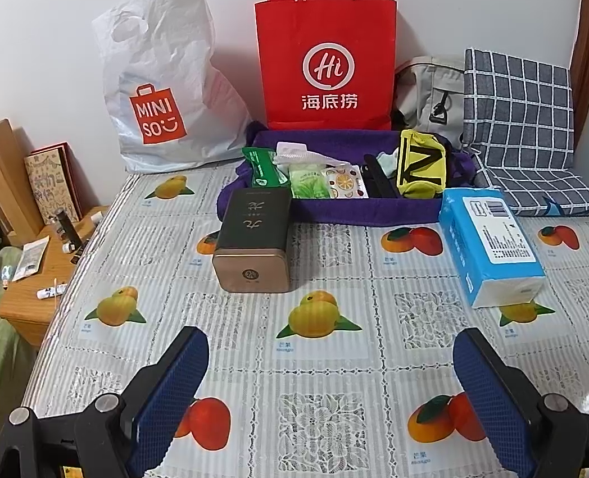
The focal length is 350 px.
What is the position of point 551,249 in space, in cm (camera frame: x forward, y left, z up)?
(39.6, -36.6, -1.6)

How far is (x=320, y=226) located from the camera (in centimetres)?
46.6

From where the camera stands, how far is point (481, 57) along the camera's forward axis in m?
0.451

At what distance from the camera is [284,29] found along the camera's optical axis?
0.476m

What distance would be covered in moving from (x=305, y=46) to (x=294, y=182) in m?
0.230

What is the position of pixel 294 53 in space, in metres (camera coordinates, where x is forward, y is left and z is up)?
(0.503, 0.007, 0.300)

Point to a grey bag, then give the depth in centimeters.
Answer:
[427,95], 55.3 centimeters

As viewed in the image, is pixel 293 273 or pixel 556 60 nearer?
pixel 293 273

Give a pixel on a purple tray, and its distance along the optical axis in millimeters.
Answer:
(371,212), 445 millimeters

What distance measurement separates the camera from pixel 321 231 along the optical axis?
0.457m

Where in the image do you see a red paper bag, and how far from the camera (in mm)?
[329,64], 512 mm

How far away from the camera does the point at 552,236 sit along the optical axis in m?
0.412

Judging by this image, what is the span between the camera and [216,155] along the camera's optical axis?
22.47 inches

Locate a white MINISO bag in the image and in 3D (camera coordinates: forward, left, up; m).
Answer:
(163, 95), at (0.464, 0.202, 0.213)

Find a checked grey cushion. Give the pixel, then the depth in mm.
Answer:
(522, 129), 499 mm

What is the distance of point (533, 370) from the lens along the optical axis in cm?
28.2

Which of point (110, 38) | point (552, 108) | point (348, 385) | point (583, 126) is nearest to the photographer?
point (348, 385)

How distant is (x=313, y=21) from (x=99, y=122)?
0.555m

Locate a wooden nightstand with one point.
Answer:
(27, 305)

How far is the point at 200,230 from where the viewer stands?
1.566ft

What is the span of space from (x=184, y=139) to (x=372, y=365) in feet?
1.431

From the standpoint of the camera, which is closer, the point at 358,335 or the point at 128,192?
the point at 358,335

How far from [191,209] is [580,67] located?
874 mm
